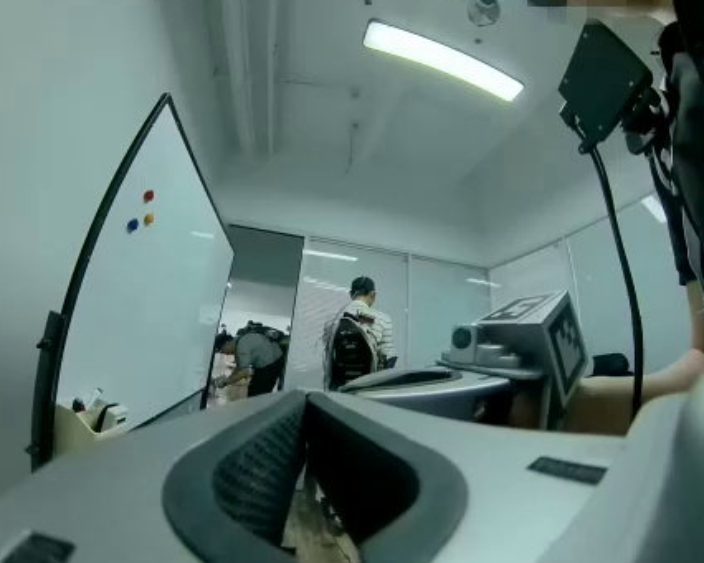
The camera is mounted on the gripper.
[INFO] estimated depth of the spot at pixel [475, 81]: 1354 mm
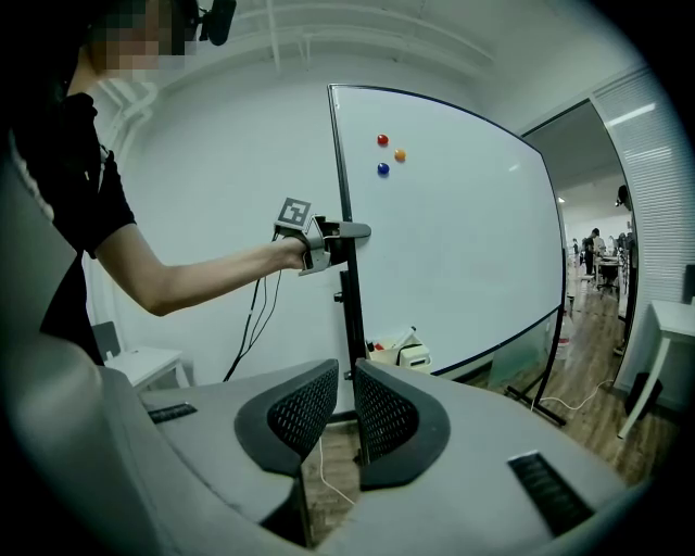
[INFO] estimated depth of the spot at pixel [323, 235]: 322 mm
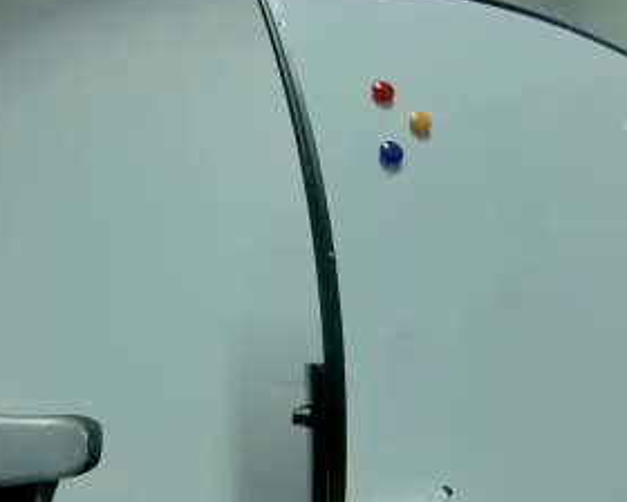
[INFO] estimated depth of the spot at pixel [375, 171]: 419 mm
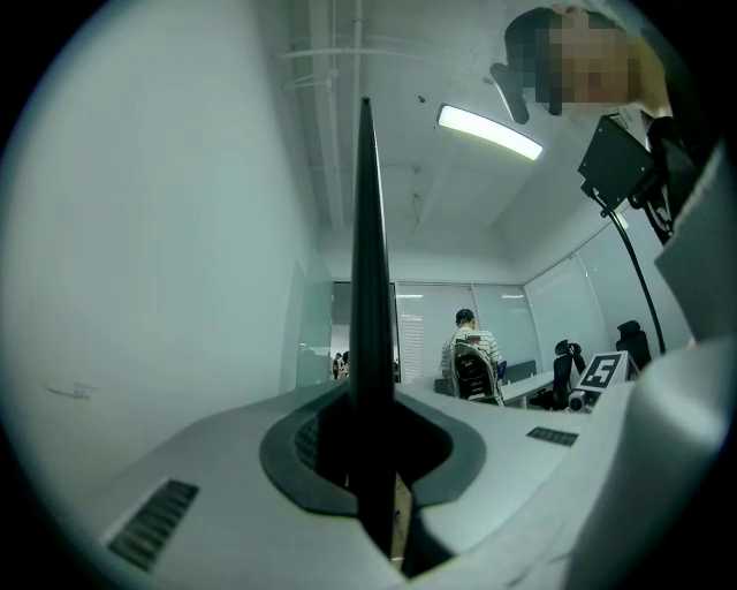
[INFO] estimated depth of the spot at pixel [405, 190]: 2324 mm
